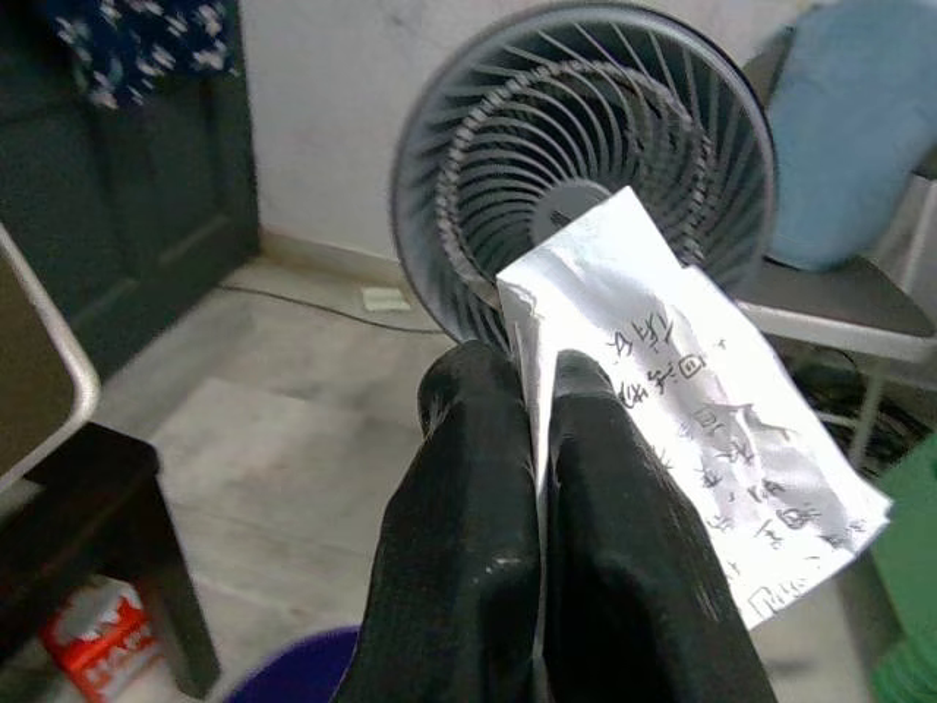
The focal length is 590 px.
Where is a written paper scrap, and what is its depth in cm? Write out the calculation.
Location: (788, 513)
Opposite edges: (523, 257), (790, 602)
Size in pixels = √((790 − 523)² + (602 − 257)²) = 436 px
Real size ≈ 7.3 cm
Distance from the camera = focal length × real size / size in pixels = 590 × 7.3 / 436 = 9.9 cm
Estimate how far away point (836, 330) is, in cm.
86.4
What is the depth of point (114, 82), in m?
0.804
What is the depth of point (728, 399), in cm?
10.0
